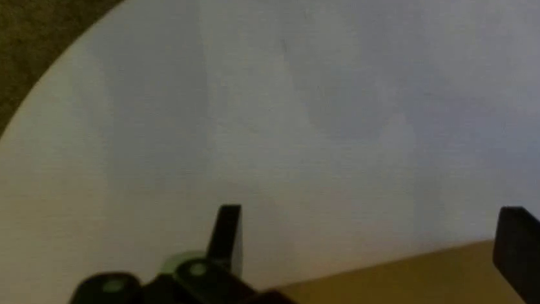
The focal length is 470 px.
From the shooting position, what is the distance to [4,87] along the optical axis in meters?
1.512

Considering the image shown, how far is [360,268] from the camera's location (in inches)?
23.69

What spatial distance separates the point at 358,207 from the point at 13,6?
4.264 feet

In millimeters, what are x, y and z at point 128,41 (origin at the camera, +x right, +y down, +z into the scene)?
(-165, -128, 557)

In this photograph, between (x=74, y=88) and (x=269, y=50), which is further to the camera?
(x=74, y=88)

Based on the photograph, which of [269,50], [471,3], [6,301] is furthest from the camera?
[6,301]

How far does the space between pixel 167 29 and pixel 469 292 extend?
0.442 metres

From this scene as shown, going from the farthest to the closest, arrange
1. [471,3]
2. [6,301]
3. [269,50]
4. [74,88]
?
[6,301] > [74,88] > [269,50] > [471,3]

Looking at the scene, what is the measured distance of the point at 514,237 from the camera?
0.144 metres

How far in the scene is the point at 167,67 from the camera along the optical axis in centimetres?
56.0

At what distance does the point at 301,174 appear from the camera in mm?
575

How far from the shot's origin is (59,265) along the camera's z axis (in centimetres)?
69.7

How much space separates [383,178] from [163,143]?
27.3cm

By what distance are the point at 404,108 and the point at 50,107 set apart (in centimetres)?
43.5

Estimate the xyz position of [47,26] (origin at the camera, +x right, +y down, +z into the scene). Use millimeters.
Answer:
(-654, -368, 1416)

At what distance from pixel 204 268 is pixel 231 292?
0.013 m

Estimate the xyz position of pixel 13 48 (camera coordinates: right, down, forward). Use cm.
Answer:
(-77.8, -31.3, 146.4)

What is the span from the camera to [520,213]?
0.145 metres

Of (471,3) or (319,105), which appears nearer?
(471,3)

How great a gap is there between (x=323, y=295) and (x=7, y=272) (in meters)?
0.480

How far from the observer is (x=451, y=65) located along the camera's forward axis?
49.8 centimetres

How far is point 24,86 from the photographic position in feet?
4.923

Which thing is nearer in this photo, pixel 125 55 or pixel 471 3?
pixel 471 3
